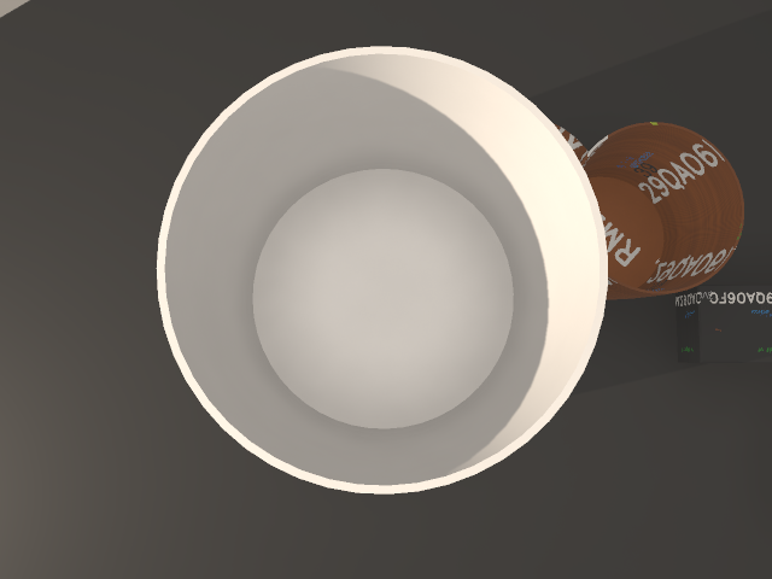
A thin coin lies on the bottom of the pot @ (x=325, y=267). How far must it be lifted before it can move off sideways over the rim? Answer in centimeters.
13 cm.
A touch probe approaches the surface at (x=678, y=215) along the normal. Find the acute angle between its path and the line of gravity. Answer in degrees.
86 degrees.
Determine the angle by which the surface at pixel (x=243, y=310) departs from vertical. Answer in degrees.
4 degrees.
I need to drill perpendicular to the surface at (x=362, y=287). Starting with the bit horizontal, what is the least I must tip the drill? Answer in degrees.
90 degrees.
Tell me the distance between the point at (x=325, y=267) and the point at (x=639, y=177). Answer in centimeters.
17 cm.
